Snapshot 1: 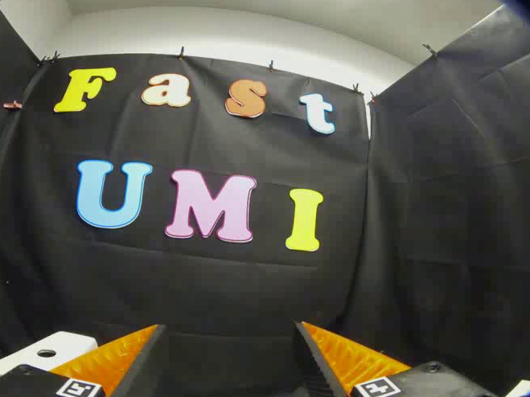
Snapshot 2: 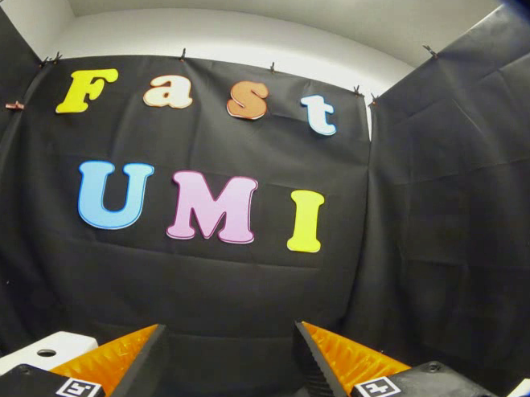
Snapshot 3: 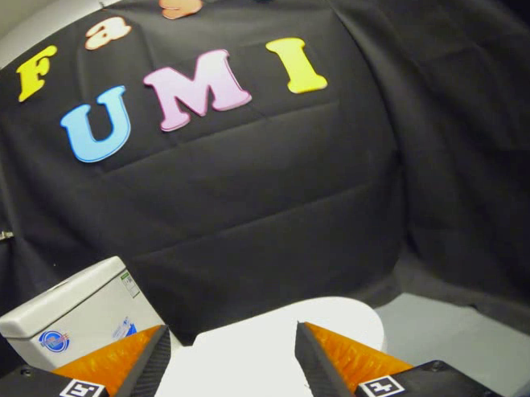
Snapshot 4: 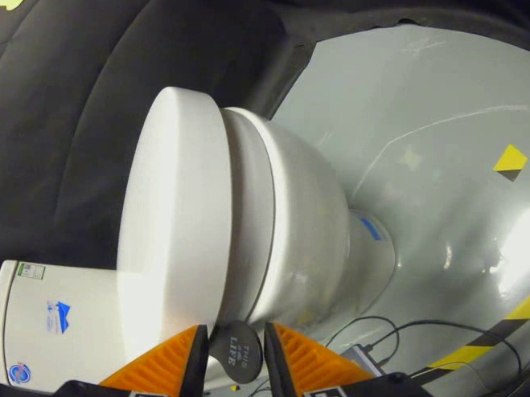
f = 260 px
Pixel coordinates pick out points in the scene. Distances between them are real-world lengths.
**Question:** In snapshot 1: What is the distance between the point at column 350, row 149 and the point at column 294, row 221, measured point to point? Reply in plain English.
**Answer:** Roughly 54.5 cm.

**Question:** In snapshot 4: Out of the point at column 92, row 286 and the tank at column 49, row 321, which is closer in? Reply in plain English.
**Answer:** The nearer one is the tank at column 49, row 321.

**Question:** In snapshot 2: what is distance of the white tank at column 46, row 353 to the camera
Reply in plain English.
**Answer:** Roughly 35.5 cm.

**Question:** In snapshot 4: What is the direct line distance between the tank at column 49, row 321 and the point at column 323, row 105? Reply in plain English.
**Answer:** Around 80.3 cm, point to point.

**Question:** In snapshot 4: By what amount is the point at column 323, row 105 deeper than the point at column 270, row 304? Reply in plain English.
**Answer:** 49.0 cm behind.

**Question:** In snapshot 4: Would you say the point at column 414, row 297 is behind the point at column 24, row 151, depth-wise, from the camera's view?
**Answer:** no

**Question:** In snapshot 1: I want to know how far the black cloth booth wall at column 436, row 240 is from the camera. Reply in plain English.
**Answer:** Around 83.8 cm.

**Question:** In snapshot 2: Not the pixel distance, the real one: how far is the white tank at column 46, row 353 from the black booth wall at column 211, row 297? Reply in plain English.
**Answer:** Straight line: 64.6 cm.

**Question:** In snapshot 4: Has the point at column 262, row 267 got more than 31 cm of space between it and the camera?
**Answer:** no

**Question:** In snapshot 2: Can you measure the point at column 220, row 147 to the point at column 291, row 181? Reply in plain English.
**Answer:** Best guess: 34.8 cm.

